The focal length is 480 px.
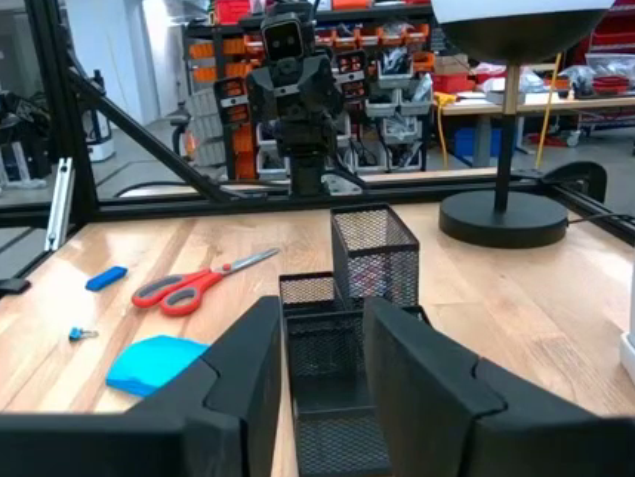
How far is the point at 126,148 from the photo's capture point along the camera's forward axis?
469.7cm

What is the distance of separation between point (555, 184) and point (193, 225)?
0.546m

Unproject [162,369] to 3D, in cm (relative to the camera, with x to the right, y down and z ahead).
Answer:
(-12.2, 10.2, 36.5)

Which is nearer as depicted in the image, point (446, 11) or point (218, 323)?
point (218, 323)

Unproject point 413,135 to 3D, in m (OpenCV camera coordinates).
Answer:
(0.444, -0.485, 2.297)

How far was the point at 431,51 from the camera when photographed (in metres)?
2.236

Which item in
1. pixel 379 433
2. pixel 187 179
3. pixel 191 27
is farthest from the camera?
pixel 191 27

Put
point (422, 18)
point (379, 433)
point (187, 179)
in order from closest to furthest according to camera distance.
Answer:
point (379, 433), point (187, 179), point (422, 18)

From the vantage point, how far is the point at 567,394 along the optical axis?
35.1 centimetres

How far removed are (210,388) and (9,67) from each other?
5529mm

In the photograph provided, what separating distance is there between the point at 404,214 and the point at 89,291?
436 mm

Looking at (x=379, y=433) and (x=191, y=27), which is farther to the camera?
(x=191, y=27)

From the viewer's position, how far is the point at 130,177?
3756 mm

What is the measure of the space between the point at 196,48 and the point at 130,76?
2.521 m

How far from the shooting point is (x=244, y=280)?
1.736ft

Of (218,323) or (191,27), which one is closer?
(218,323)

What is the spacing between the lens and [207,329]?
0.441m

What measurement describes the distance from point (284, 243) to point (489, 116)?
218.4 centimetres

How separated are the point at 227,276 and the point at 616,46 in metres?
3.978

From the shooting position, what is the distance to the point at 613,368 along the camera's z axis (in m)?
0.376

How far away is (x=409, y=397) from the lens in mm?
79

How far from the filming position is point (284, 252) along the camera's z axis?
0.599 m

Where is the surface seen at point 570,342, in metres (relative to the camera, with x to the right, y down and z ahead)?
(0.203, 0.084, 0.406)
